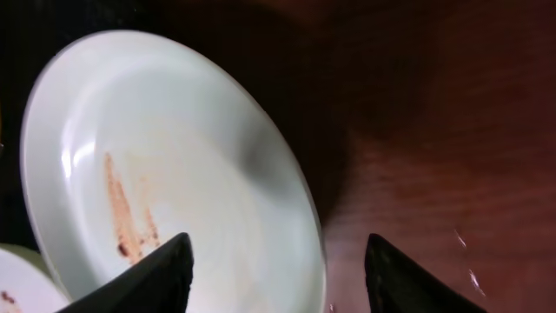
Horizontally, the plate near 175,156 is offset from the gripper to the left.
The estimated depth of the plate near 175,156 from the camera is fifteen centimetres.
